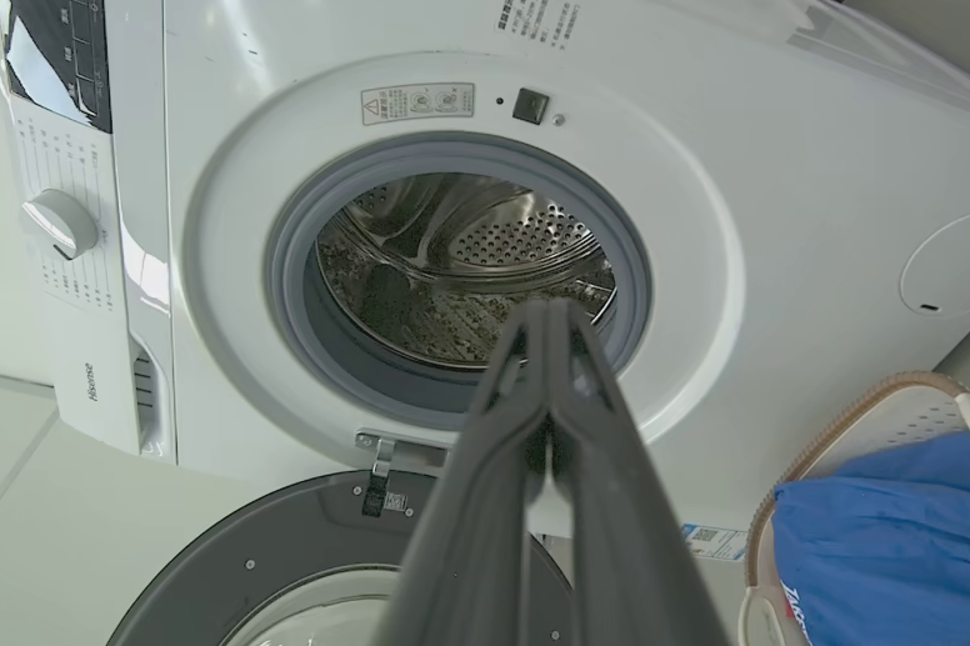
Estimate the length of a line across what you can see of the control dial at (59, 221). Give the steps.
Physical size ≈ 5.3 cm
Endpoints: (36, 196), (86, 250)
Size in pixels = √((86 − 36)² + (250 − 196)²) = 74 px
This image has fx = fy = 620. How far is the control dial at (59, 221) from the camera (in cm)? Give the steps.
Distance = focal length × physical size / size in pixels = 620 × 5.3 / 74 = 44.4 cm
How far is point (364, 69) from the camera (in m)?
0.42
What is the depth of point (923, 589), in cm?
45.1
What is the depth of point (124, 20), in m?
0.39
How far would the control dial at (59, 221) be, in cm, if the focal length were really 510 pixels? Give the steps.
Distance = focal length × physical size / size in pixels = 510 × 5.3 / 74 = 36.5 cm
